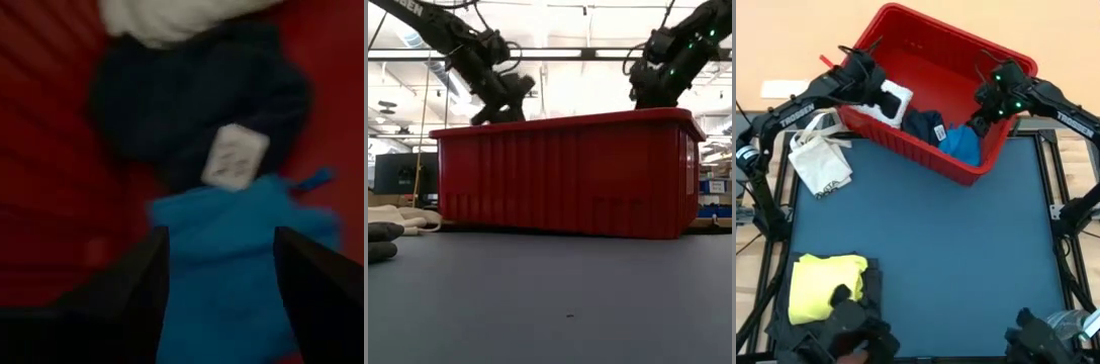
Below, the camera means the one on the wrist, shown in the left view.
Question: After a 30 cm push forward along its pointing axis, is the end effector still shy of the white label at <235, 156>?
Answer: No.

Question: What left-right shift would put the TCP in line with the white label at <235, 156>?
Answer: 0.030 m right, more or less.

